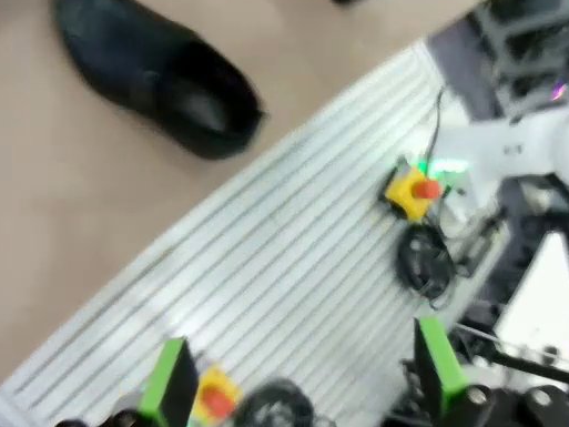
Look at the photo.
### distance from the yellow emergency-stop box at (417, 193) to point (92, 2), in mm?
584 mm

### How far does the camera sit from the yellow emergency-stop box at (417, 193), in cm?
68.8 cm

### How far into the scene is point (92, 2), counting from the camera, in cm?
33.5 cm

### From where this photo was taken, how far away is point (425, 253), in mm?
768 mm

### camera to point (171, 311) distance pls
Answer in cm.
55.6 cm

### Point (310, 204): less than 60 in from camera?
yes

